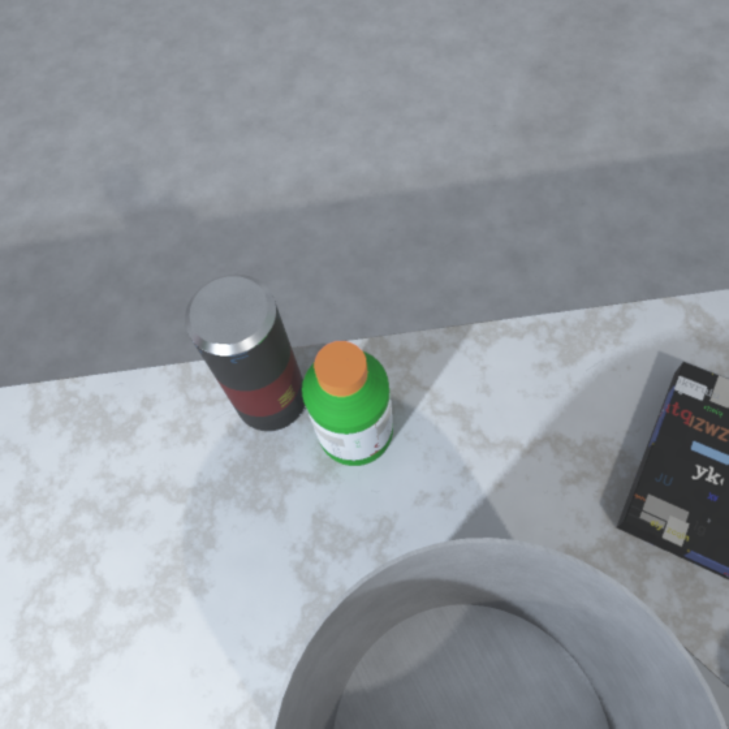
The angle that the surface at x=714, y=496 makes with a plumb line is 90°.
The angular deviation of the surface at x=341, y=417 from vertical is 33°.
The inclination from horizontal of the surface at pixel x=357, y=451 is 90°.
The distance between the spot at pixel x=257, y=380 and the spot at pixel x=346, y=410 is 0.06 m.
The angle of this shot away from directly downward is 26°.
